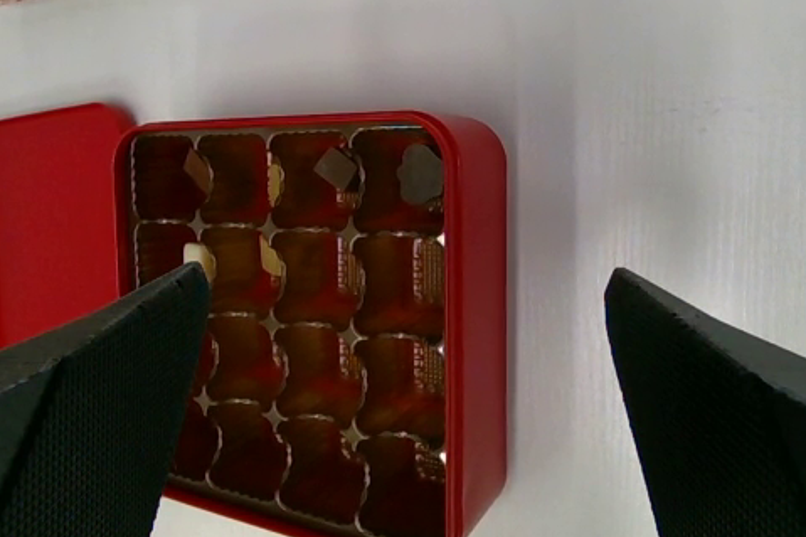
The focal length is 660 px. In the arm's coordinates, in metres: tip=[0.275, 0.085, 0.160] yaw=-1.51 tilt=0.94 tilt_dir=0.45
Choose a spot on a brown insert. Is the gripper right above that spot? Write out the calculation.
Brown insert: pixel (322, 362)
Where the gripper would land: (572, 234)
Offset right in the image: about -0.112 m
Offset up in the image: about -0.064 m
Image right, in the arm's axes = (cos(yaw), sin(yaw)) = (cos(-1.51), sin(-1.51)) = (0.061, -0.998)
Image up, in the arm's axes = (-sin(yaw), cos(yaw)) = (0.998, 0.061)
Move = offset right * image right + offset up * image up = -0.112 * (0.061, -0.998) + (-0.064) * (0.998, 0.061) = (-0.071, 0.108) m
New position = tip + move = (0.275, 0.085) + (-0.071, 0.108) = (0.204, 0.193) m
Distance to move = sqrt((-0.071)^2 + 0.108^2) = 0.129 m
Lined up (within 0.02 m)? 0.129 >= 0.02, so no
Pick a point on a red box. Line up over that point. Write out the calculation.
Red box: pixel (46, 209)
Where the gripper would land: (572, 234)
Offset right in the image: about -0.353 m
Offset up in the image: about 0.001 m
Image right, in the arm's axes = (cos(yaw), sin(yaw)) = (cos(-1.51), sin(-1.51)) = (0.061, -0.998)
Image up, in the arm's axes = (-sin(yaw), cos(yaw)) = (0.998, 0.061)
Move = offset right * image right + offset up * image up = -0.353 * (0.061, -0.998) + 0.001 * (0.998, 0.061) = (-0.021, 0.352) m
New position = tip + move = (0.275, 0.085) + (-0.021, 0.352) = (0.254, 0.437) m
Distance to move = sqrt((-0.021)^2 + 0.352^2) = 0.353 m
Already lined up (within 0.02 m)? 0.353 >= 0.02, so no
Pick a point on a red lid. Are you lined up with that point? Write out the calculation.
Red lid: pixel (34, 175)
Where the gripper would land: (572, 234)
Offset right in the image: about -0.363 m
Offset up in the image: about 0.024 m
Image right, in the arm's axes = (cos(yaw), sin(yaw)) = (cos(-1.51), sin(-1.51)) = (0.061, -0.998)
Image up, in the arm's axes = (-sin(yaw), cos(yaw)) = (0.998, 0.061)
Move = offset right * image right + offset up * image up = -0.363 * (0.061, -0.998) + 0.024 * (0.998, 0.061) = (0.002, 0.364) m
New position = tip + move = (0.275, 0.085) + (0.002, 0.364) = (0.277, 0.449) m
Distance to move = sqrt(0.002^2 + 0.364^2) = 0.364 m
Lined up (within 0.02 m)? 0.364 >= 0.02, so no
